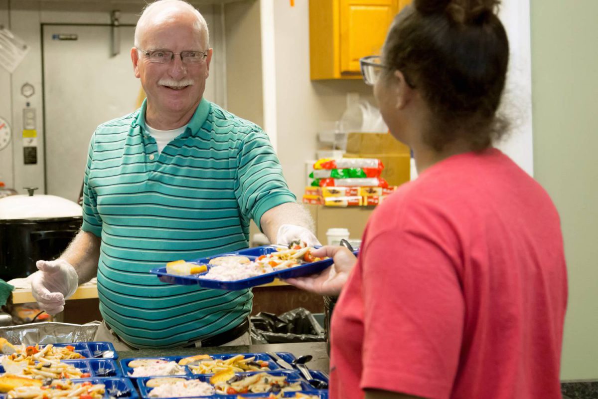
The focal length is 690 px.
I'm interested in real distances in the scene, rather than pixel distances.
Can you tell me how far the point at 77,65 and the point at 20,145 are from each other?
670 mm

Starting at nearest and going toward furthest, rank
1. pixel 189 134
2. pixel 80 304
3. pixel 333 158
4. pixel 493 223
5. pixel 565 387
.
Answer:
pixel 493 223 < pixel 565 387 < pixel 189 134 < pixel 80 304 < pixel 333 158

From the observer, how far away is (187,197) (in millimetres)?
2115

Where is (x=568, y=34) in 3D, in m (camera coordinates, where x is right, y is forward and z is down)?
(0.95, 2.41, -0.58)

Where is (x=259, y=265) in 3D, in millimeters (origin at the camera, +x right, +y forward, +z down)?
(-95, 1652, 159)

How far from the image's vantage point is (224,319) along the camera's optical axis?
83.5 inches

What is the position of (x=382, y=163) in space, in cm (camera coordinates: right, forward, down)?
(58, 474, -25)

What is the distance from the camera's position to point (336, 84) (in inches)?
195

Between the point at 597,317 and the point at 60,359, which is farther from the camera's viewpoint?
the point at 597,317

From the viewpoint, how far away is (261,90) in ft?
15.3

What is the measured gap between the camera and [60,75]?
4.71 meters

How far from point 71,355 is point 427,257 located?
1.26m

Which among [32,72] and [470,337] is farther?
[32,72]

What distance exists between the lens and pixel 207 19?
5023mm

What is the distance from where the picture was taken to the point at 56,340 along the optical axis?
2055 mm

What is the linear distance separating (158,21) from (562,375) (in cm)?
190

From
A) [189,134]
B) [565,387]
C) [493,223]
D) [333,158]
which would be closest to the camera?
[493,223]

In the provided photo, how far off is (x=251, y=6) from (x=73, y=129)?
149 centimetres

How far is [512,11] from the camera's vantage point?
240 centimetres

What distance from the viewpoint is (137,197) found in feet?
7.04

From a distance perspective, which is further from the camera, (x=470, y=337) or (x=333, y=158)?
(x=333, y=158)

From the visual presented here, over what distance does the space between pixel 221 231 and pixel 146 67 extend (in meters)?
0.59

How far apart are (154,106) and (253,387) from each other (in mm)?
1112
